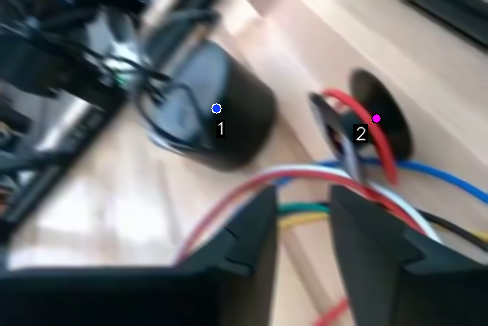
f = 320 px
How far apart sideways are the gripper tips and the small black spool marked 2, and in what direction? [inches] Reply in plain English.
Laterally, the small black spool marked 2 lies away from the gripper tips by 2.3 inches right.
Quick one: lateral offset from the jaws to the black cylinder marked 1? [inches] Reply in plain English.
Measured left/right from the fingertips, the black cylinder marked 1 sits 2.1 inches left.
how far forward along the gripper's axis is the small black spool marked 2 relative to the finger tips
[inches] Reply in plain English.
Moving straight along its axis, the tool tip reaches the level of the small black spool marked 2 after 4.2 inches.
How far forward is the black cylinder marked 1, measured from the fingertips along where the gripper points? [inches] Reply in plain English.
The forward distance from the fingertips along the gripper's pointing direction to the black cylinder marked 1 is 5.9 inches.
